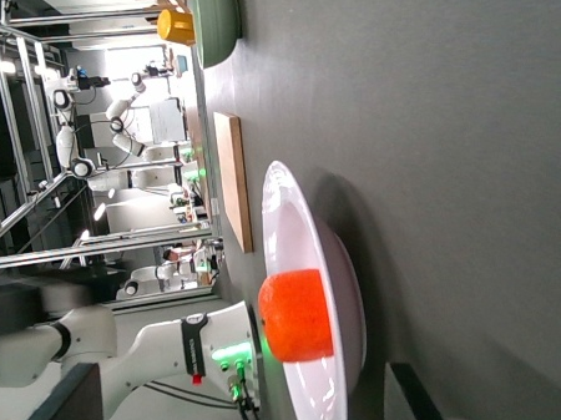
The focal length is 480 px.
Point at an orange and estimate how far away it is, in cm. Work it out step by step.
Pixel: (297, 317)
Endpoints: (286, 272), (303, 362)
Apparent size = sqrt((303 - 286)^2 + (362 - 272)^2) = 92 px
Real size: about 6.3 cm
Distance = focal length * real size / apparent size = 480 * 6.3 / 92 = 32.9 cm
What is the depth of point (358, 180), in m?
0.292
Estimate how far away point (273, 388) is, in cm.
78.6
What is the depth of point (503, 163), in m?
0.156
